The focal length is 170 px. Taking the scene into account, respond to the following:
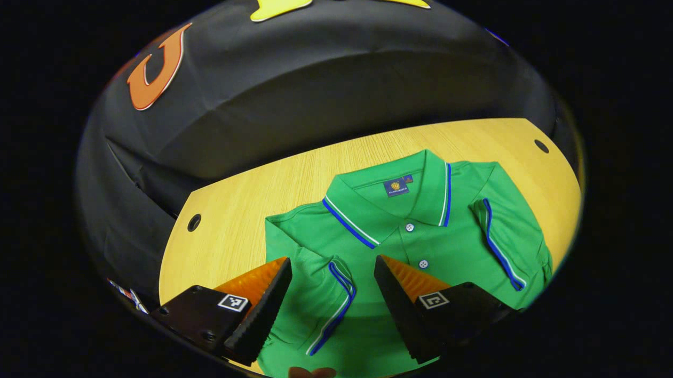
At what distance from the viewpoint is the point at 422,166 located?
21.3 centimetres

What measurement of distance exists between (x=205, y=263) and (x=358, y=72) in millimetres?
434

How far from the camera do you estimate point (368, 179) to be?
0.733ft

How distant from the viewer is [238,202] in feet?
0.930

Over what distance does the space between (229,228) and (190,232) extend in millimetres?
148

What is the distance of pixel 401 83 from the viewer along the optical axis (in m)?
0.222

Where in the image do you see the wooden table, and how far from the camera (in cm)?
(235,226), 24.3 cm

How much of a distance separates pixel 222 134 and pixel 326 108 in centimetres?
22.8

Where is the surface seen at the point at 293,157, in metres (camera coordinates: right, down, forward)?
(-0.086, -0.073, 0.330)

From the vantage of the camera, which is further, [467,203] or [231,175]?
[231,175]

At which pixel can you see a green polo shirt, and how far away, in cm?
(421, 237), 15.3 cm

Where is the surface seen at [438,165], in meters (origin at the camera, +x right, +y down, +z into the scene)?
(0.136, -0.037, 0.196)

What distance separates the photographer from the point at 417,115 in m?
0.275

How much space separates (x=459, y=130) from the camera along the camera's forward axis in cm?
23.9

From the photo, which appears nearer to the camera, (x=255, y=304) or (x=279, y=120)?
(x=255, y=304)

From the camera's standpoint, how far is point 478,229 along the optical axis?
13.1 cm

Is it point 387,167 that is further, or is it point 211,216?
point 211,216

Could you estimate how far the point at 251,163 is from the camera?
365 millimetres

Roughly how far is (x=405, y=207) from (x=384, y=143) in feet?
0.473
